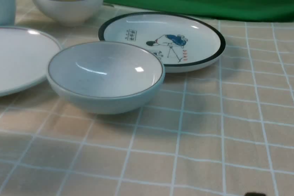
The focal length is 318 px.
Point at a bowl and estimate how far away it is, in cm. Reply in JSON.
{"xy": [105, 68], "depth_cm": 40.9}
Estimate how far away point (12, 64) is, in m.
0.41
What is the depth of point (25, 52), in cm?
43.4
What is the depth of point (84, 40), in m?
0.49
